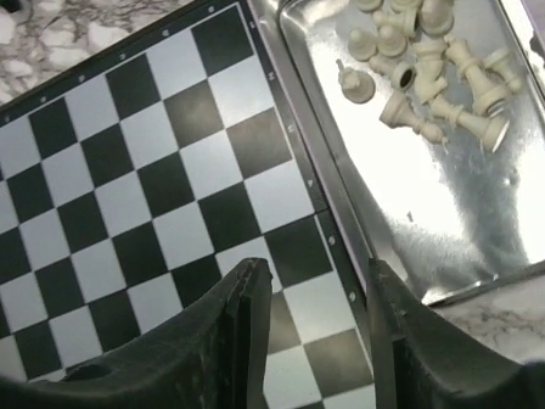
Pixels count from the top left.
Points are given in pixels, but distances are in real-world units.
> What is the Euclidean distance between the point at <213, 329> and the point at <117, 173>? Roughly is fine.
approximately 26 cm
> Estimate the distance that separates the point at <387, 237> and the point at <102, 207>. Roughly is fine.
approximately 17 cm
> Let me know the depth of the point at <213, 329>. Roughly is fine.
approximately 9 cm
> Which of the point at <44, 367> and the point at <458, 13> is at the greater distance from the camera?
the point at <44, 367>
